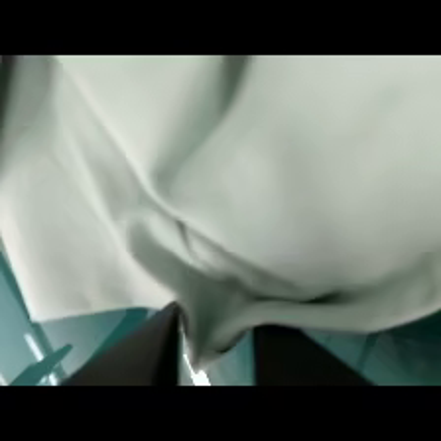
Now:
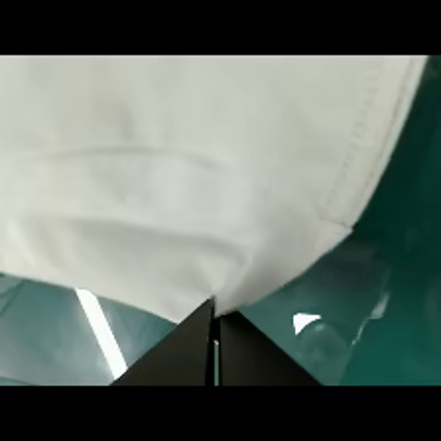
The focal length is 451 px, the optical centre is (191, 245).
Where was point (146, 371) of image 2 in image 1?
on the gripper
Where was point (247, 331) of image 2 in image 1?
on the gripper
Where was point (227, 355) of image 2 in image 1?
on the gripper
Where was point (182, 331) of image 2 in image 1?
on the gripper
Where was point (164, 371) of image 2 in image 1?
on the gripper
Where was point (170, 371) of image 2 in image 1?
on the gripper
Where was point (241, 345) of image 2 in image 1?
on the gripper
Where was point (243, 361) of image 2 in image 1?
on the gripper
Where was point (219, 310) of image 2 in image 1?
on the gripper
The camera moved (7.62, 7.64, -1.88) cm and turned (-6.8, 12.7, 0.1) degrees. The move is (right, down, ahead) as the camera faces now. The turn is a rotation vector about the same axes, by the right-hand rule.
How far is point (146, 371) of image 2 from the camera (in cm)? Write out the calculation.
Match in image 1: it moves with the camera, so can't triangulate
Depth by eye ≈ 11.1 cm
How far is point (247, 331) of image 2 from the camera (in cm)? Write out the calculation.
Match in image 1: it moves with the camera, so can't triangulate
Depth by eye ≈ 13.3 cm
